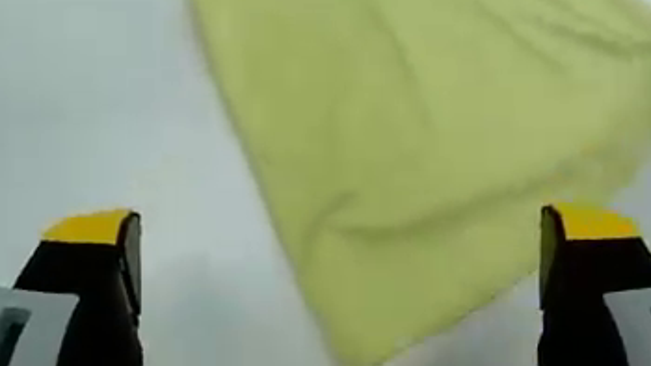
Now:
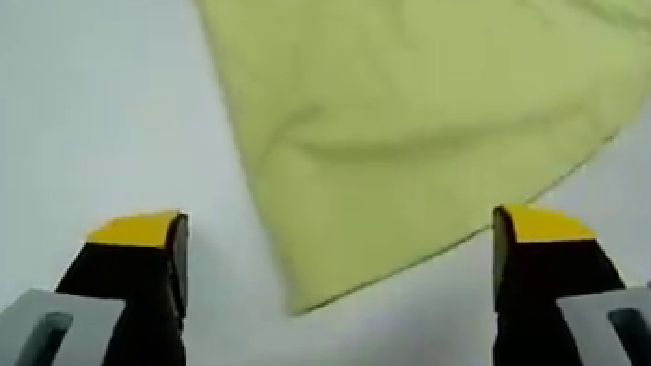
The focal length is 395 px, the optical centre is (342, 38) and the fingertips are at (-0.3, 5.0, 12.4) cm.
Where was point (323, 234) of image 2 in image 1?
[366, 307]
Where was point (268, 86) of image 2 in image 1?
[302, 178]
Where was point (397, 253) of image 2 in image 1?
[434, 315]
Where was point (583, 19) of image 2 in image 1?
[595, 59]
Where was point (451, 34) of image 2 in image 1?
[466, 98]
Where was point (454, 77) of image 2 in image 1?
[474, 141]
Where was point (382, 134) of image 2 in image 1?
[412, 210]
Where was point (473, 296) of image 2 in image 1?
[507, 335]
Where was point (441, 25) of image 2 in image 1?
[456, 90]
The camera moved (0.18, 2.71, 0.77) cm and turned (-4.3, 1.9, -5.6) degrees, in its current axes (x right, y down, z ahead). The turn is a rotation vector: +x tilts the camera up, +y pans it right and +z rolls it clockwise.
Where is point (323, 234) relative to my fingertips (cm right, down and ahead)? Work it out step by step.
Match in image 1: (366, 307)
Lens distortion: too large to triangulate
Estimated depth ≈ 13.8 cm
Right of the camera ≈ -0.7 cm
Down from the camera ≈ 7.5 cm
Offset = (right, down, depth) - fingertips = (-0.7, 7.5, 13.8) - (-0.3, 5.0, 12.4) = (-0.4, 2.5, 1.4) cm
Between the fingers? no
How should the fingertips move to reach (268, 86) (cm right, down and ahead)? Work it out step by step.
Match in image 1: (302, 178)
Lens distortion: too large to triangulate
Estimated depth ≈ 16.9 cm
Right of the camera = (x - centre x) × depth / focal length = (268 - 342) × 16.9 / 395 = -3.2 cm
Down from the camera = (y - centre y) × depth / focal length = (86 - 38) × 16.9 / 395 = 2.1 cm
Offset = (right, down, depth) - fingertips = (-3.2, 2.1, 16.9) - (-0.3, 5.0, 12.4) = (-2.9, -2.9, 4.5) cm
Between the fingers? no
